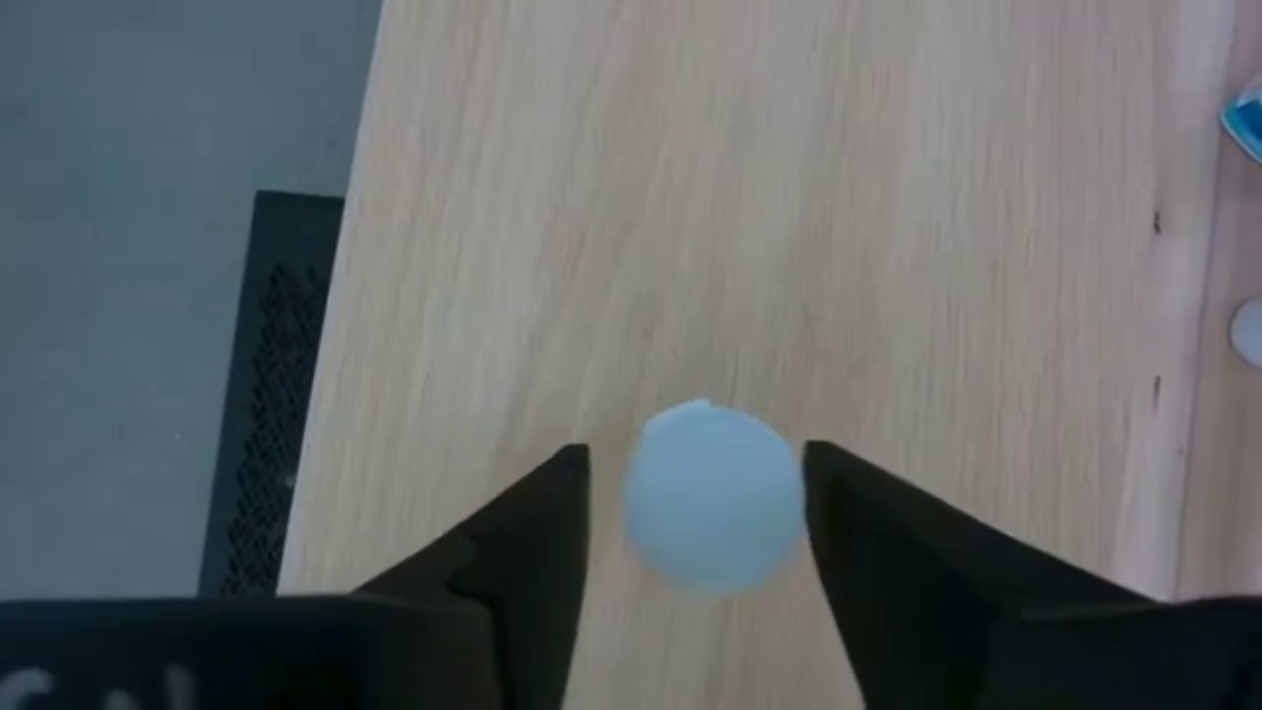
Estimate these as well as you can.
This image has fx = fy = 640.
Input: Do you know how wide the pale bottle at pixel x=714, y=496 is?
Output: I'd estimate 2.6 centimetres.
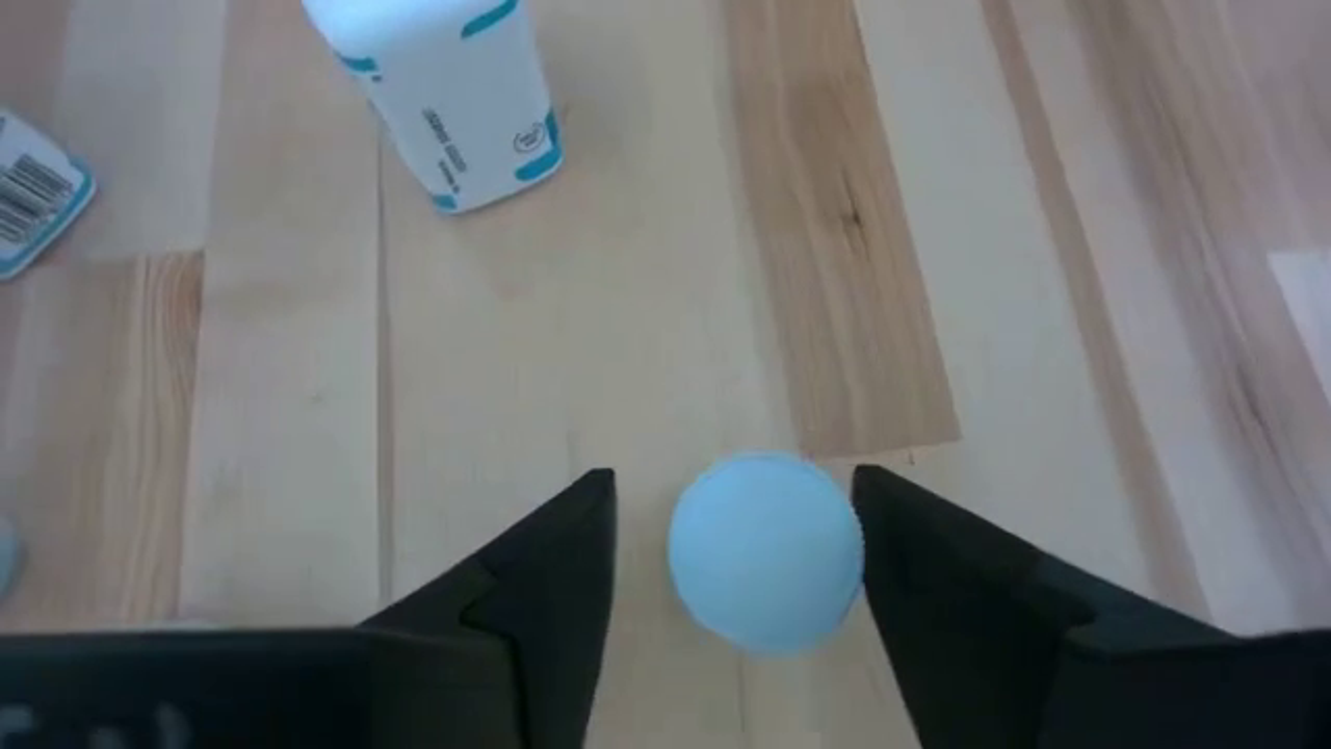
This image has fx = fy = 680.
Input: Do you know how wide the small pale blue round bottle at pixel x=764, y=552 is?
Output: I'd estimate 2.6 centimetres.
